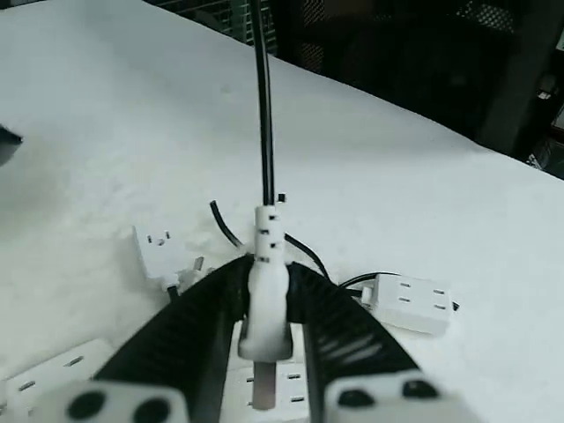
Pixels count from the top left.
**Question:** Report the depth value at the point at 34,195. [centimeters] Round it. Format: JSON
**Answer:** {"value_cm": 30}

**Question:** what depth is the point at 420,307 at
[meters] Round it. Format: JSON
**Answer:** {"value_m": 0.25}

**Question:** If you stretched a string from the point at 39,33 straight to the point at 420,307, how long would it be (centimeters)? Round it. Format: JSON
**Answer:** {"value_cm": 54}

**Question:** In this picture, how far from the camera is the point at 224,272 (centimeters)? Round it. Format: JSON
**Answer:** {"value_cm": 12}

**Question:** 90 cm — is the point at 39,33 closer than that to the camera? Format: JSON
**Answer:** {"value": true}

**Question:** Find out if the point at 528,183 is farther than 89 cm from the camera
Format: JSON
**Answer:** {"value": false}

